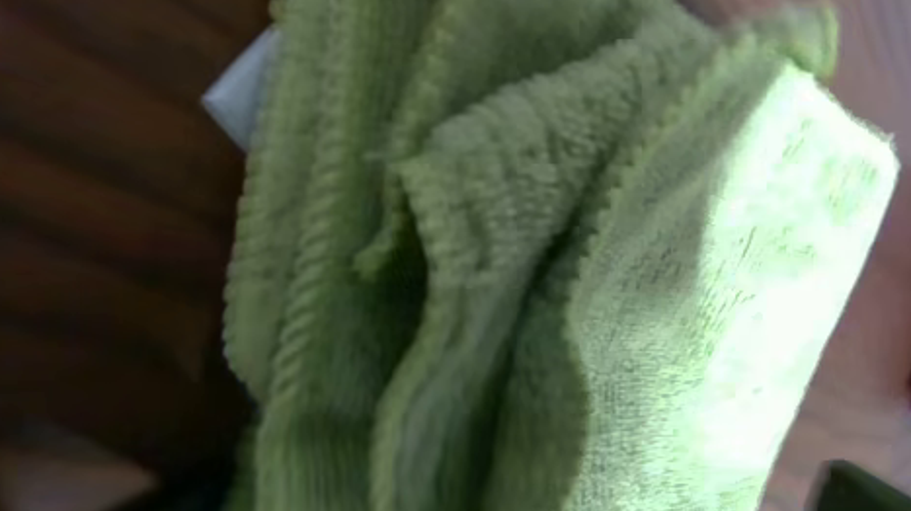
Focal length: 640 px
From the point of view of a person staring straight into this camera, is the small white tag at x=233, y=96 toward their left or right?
right
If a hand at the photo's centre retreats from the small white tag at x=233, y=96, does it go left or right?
right
